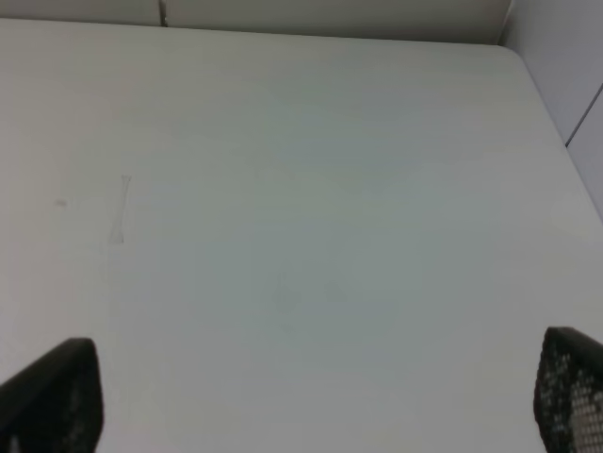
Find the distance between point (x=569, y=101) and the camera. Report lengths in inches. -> 23.7 in
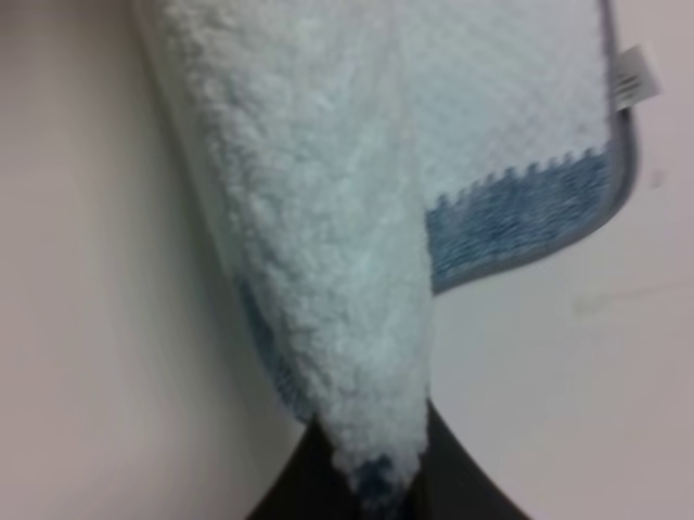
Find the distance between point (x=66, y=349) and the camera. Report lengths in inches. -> 10.0 in
